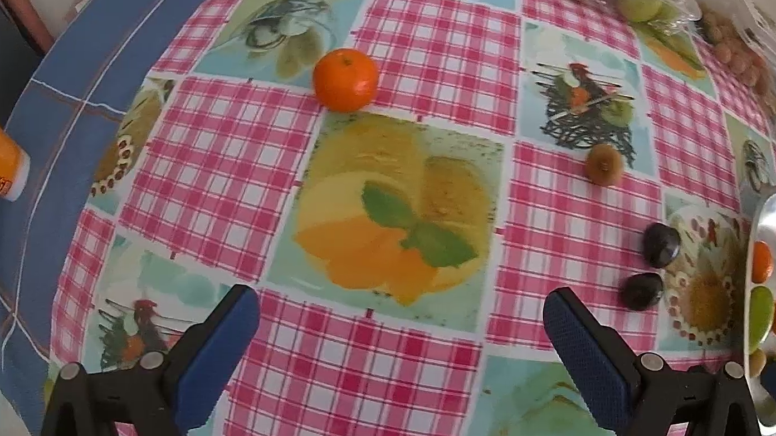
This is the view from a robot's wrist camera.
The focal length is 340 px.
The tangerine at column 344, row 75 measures 0.037 m across.
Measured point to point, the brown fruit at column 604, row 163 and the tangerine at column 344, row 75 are 0.160 m apart.
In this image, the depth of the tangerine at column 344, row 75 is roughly 0.180 m.
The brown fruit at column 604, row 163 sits 0.177 m from the camera.
